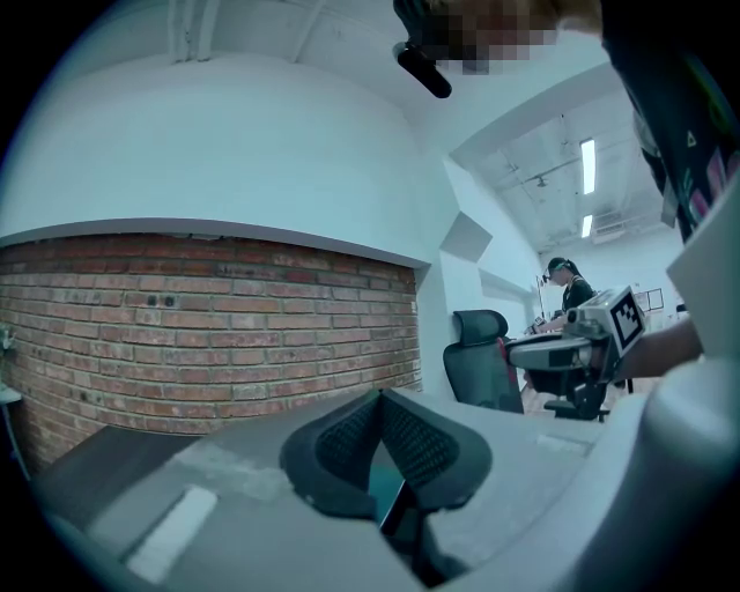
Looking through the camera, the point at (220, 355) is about 440 mm away.
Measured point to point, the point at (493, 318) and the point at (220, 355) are 1123 mm apart.
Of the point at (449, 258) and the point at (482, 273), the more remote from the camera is the point at (482, 273).
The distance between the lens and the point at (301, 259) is 634 mm.
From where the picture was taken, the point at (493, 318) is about 753 mm away.
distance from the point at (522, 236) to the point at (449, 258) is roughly 2681 mm
